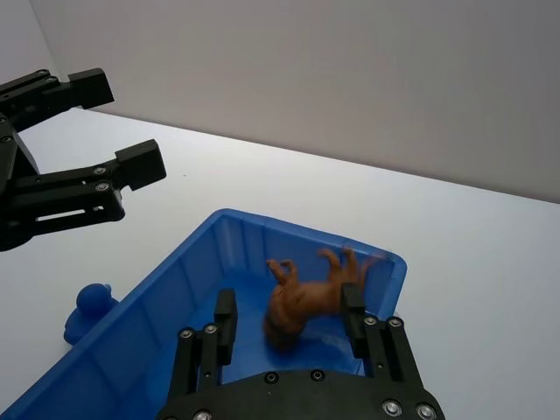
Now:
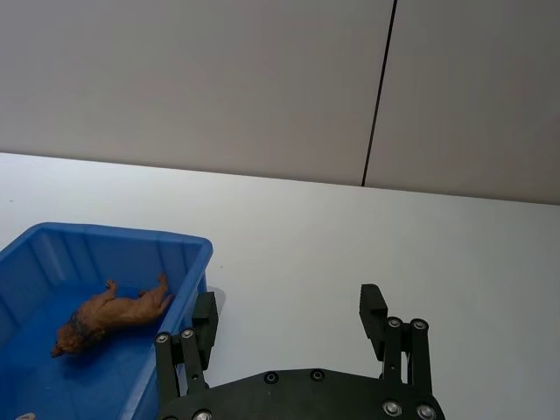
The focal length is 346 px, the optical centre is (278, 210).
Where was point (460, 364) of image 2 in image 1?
out of view
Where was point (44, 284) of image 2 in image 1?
[218, 269]
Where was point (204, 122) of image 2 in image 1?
[377, 110]
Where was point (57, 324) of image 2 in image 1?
hidden
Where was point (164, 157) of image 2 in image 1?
[325, 145]
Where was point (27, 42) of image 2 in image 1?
[215, 22]
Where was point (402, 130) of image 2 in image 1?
out of view
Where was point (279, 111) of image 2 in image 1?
[475, 104]
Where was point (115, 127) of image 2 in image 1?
[281, 110]
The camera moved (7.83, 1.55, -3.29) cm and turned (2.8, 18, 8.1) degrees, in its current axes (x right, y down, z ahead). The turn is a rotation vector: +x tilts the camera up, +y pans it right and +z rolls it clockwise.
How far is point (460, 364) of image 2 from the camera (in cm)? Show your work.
Match in image 1: out of view, so can't triangulate
Estimated depth ≈ 29.9 cm
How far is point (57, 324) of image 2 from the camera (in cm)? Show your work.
Match in image 1: hidden, so can't triangulate
Estimated depth ≈ 31.1 cm
